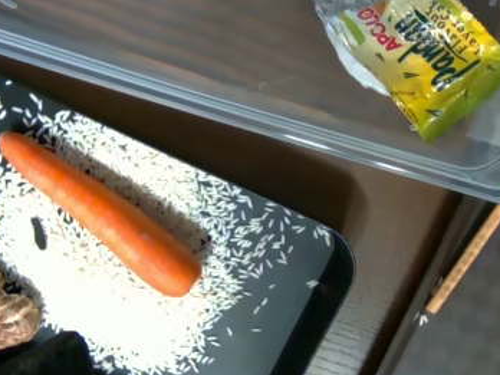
Q1. Teleop check — nudging the hand 40 cm forward, would it still be short of the carrot at (98, 210)?
A1. No.

Q2. Is the robot's tool lined up with the yellow-green wrapper at (428, 46), allowing 3 cm of error?
A2. No.

Q3. How far ahead along the tool axis is the yellow-green wrapper at (428, 46) from the TCP? Tell me briefly.
A3. 16.9 cm.

